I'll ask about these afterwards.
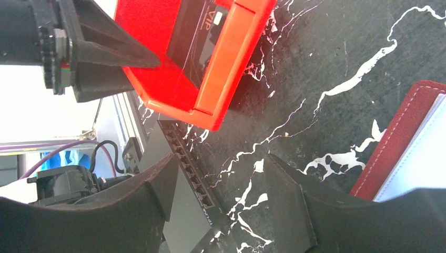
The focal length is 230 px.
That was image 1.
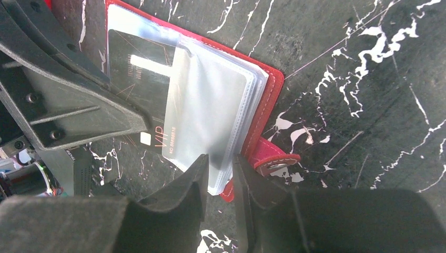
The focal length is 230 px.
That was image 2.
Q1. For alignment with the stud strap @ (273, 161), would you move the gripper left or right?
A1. right

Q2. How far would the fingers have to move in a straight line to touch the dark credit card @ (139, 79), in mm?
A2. 78

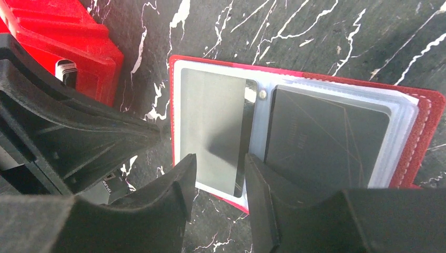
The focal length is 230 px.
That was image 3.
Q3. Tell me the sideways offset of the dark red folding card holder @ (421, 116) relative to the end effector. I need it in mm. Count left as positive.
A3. -84

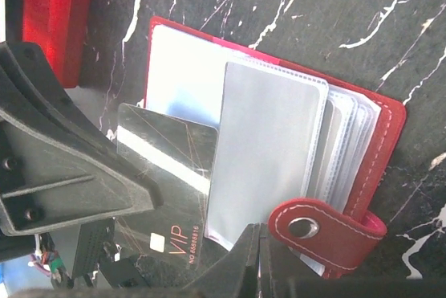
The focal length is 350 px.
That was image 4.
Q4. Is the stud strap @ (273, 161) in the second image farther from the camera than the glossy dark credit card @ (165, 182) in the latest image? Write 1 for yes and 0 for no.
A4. 0

